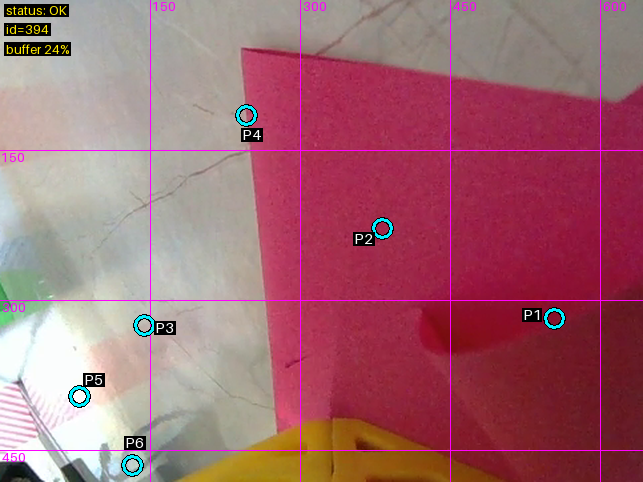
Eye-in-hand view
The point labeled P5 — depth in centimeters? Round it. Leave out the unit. 31
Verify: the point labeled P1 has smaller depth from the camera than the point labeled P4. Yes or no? Yes
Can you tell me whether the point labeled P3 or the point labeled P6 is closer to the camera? point labeled P3
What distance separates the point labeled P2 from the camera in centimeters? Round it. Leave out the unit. 7
